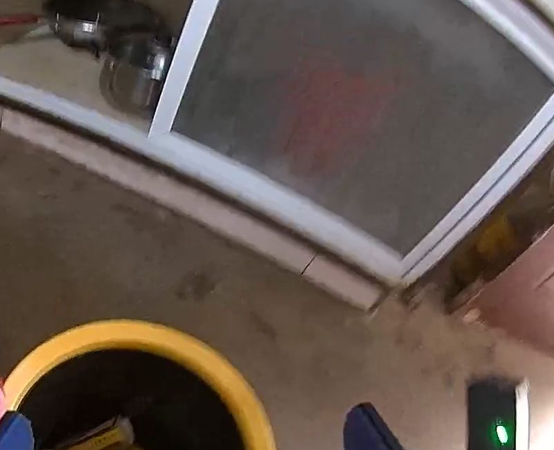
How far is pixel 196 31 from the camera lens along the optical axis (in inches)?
25.87

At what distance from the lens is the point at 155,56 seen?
0.86 metres

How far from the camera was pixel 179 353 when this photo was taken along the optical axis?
1.343 ft

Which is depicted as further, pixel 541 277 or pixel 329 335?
pixel 541 277

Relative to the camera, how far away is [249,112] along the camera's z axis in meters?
0.75

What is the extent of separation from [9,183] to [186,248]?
0.41 m

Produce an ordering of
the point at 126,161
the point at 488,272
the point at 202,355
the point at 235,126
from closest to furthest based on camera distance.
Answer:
the point at 202,355 < the point at 235,126 < the point at 126,161 < the point at 488,272

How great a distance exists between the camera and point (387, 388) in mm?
866

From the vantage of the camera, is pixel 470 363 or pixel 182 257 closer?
pixel 182 257

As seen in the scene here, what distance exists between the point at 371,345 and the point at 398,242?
9.68 inches

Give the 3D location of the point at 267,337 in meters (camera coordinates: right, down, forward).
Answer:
(-0.015, 0.218, 0.807)

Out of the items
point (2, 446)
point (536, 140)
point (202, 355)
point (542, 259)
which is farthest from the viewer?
point (542, 259)

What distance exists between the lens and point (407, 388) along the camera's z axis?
895 mm

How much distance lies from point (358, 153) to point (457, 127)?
0.621 feet

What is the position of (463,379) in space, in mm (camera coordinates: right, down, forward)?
(518, 382, 1009)

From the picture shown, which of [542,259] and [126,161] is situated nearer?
[126,161]

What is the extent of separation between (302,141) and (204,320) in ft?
1.24

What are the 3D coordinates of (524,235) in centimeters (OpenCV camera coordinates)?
(67.9, -0.4, 101.9)

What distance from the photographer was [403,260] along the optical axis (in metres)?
0.88

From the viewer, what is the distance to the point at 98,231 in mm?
791

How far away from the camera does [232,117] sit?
2.510 ft

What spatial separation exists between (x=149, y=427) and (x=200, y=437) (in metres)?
0.10

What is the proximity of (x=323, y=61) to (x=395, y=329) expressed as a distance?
0.65m
